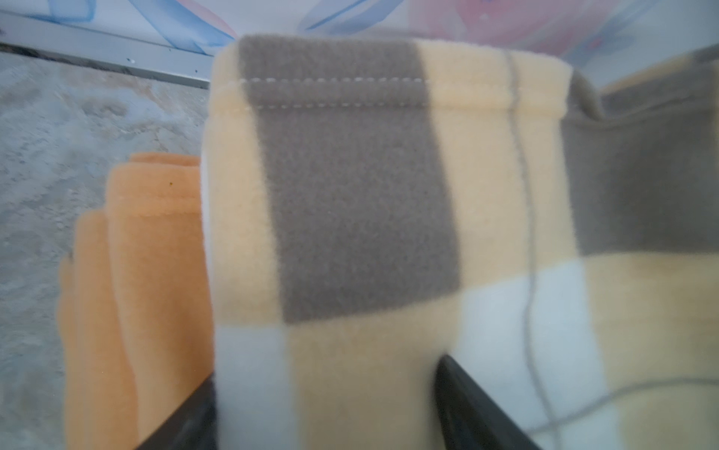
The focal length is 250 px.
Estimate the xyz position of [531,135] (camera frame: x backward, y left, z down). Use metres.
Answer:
(-0.090, -0.068, -0.030)

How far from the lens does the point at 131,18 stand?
17.5 centimetres

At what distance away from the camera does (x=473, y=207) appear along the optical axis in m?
0.084

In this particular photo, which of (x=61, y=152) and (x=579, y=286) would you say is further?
(x=61, y=152)

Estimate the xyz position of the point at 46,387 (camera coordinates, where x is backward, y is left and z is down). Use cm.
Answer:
(-12.9, 15.3, 7.8)

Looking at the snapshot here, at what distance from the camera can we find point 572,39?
7.88 inches

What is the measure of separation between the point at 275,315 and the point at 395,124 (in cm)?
6.2

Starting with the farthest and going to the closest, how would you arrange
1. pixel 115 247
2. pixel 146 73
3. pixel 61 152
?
pixel 146 73 > pixel 61 152 > pixel 115 247

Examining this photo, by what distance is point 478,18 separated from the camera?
0.600 feet

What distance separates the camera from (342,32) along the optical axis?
0.620ft

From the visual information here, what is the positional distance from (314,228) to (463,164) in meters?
0.053

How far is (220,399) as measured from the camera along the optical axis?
7.3 centimetres

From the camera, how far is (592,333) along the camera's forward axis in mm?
105

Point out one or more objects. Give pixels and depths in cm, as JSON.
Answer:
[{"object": "plaid blanket", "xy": [350, 195], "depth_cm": 7.4}, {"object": "orange blankets", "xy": [156, 234], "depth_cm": 10.4}]

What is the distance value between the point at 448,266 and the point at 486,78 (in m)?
0.058

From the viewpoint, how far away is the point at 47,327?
0.443ft

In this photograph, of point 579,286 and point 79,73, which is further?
point 79,73
